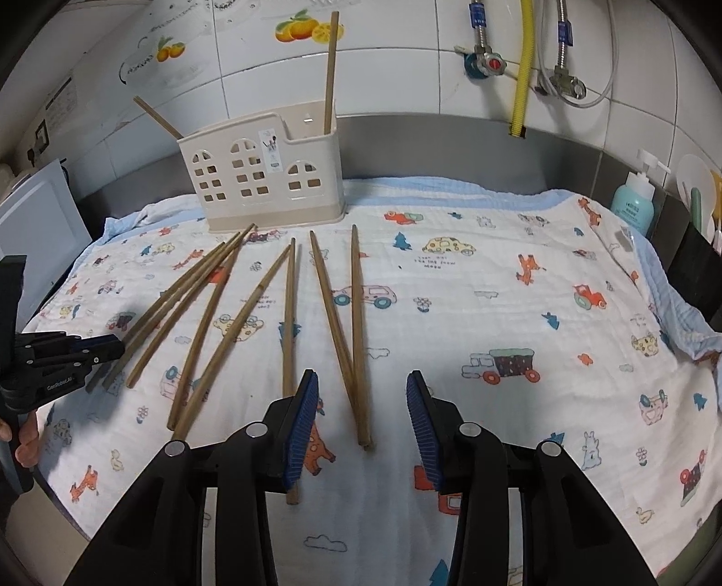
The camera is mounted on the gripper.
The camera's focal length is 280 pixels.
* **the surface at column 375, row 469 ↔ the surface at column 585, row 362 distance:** 17 cm
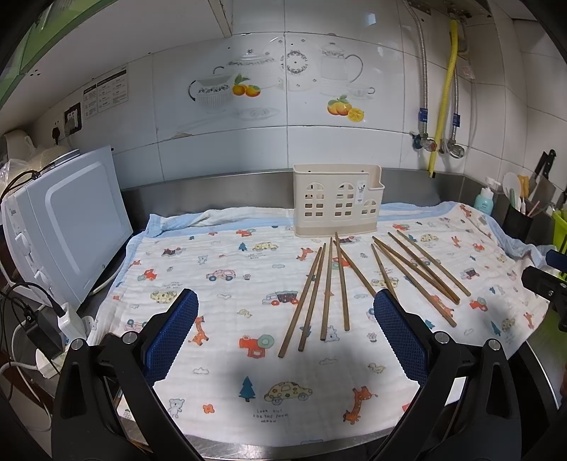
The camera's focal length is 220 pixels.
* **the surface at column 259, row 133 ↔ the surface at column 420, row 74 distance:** 51 cm
